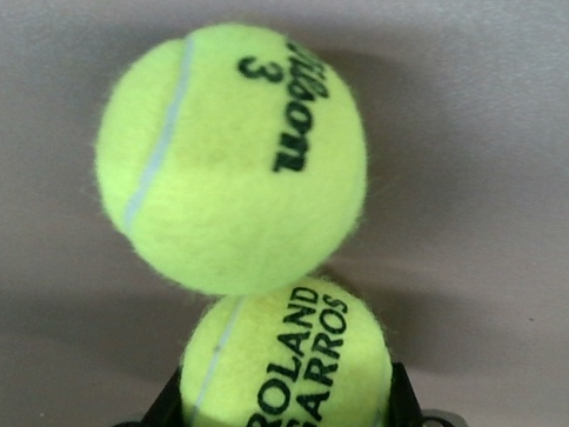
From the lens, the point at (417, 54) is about 5 inches away.
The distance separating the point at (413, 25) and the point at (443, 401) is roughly 5 inches.
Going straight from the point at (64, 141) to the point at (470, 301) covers 6 inches.
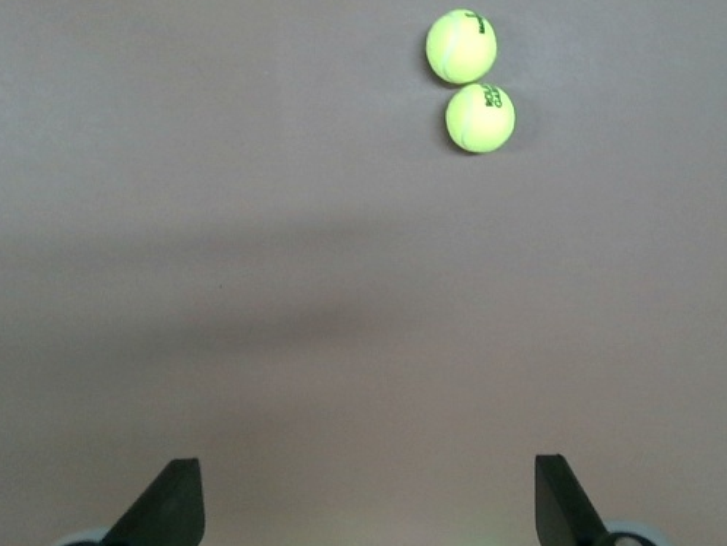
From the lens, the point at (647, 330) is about 25 inches away.
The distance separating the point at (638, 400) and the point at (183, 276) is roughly 22 inches.
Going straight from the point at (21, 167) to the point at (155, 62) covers 7 inches.
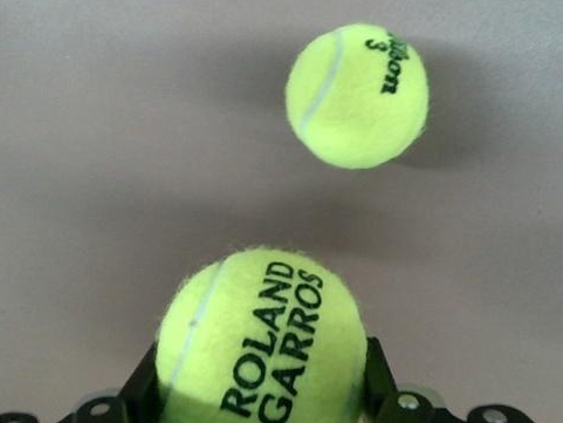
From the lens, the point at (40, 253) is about 14 inches away.
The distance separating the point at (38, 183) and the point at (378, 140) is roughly 10 inches.
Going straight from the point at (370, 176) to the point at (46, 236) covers 10 inches.
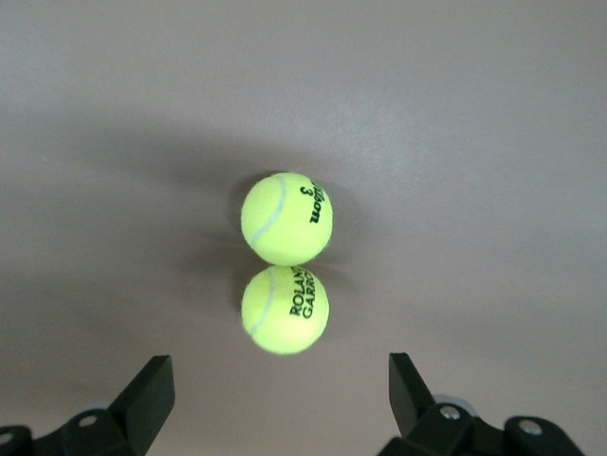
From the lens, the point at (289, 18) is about 11 inches away.
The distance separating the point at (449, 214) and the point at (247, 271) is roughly 7 inches.
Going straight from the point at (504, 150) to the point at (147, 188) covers 12 inches.
